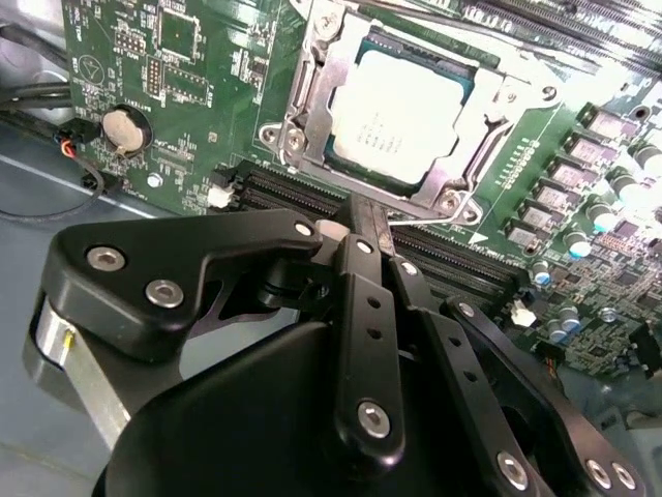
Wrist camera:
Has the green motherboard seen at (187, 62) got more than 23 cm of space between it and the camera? No
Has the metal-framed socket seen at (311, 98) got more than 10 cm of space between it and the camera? Yes
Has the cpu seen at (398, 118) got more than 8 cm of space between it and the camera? Yes
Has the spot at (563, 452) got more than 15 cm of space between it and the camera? No
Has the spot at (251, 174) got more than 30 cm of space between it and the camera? No
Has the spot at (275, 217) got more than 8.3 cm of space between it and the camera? Yes
